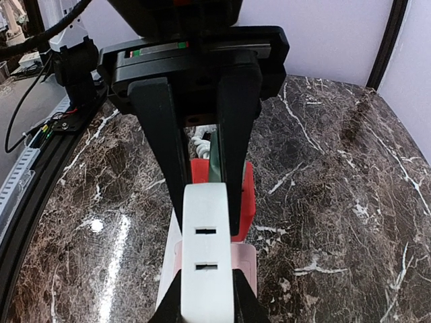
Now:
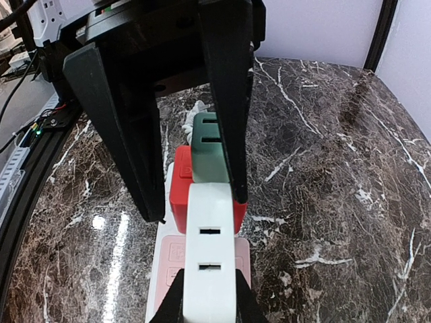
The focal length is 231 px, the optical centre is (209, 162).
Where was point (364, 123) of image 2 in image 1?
[364, 141]
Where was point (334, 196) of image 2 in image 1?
[332, 209]
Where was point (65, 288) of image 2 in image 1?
[74, 287]
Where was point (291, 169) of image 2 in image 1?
[293, 183]
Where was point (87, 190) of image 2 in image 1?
[98, 194]
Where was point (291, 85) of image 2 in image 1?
[296, 102]
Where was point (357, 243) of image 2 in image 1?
[352, 254]
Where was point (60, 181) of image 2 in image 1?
[71, 184]
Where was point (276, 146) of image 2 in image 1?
[280, 160]
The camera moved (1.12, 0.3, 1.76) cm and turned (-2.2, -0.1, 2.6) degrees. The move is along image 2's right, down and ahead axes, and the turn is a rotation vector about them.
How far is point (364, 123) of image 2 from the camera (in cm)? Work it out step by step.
In image 1: (364, 141)
Lens distortion: too large to triangulate
Estimated depth ≈ 35.6 cm
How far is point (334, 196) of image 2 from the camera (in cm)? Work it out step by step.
In image 1: (332, 209)
Lens distortion: too large to triangulate
Estimated depth ≈ 26.5 cm
